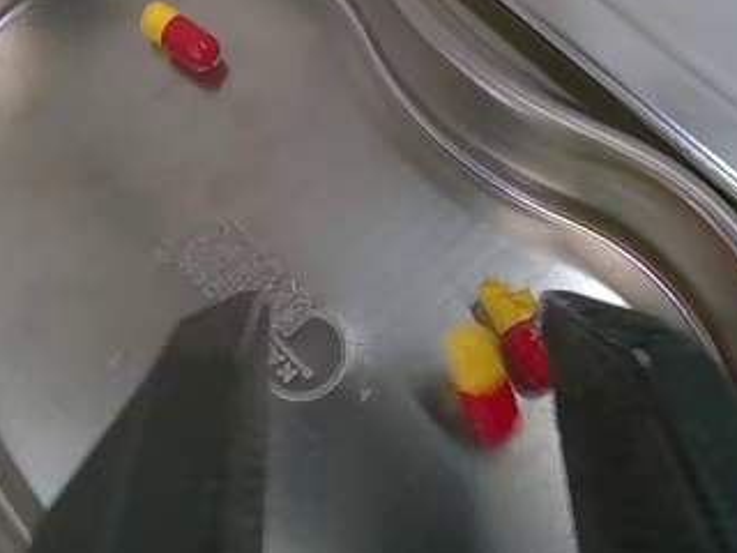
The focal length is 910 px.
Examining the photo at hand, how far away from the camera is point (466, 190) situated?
0.16 metres

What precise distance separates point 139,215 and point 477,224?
6.2cm

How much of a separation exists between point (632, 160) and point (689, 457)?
76 mm

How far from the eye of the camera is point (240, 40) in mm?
177

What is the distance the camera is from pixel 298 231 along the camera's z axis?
0.16 meters

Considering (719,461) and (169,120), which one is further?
(169,120)

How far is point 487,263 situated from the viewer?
15.5 cm

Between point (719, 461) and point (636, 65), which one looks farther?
point (636, 65)

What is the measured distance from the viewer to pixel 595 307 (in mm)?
98

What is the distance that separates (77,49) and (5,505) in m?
0.09

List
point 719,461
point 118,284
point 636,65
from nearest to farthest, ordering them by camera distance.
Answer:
point 719,461 < point 636,65 < point 118,284

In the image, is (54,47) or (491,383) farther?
(54,47)

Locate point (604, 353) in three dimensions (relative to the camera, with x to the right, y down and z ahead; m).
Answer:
(0.021, 0.007, 0.082)

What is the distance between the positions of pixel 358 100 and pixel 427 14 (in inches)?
0.97

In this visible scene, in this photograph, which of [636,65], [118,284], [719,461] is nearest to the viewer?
[719,461]

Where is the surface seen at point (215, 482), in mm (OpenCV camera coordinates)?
(-11, 15, 67)

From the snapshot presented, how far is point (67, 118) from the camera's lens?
174 mm

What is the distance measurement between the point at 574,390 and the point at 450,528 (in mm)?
56

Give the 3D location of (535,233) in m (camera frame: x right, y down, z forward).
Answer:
(0.028, -0.007, 0.155)

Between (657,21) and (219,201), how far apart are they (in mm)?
88

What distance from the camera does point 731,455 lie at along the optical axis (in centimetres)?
6.7

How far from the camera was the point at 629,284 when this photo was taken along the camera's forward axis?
0.15 meters

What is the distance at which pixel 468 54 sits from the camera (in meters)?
0.15
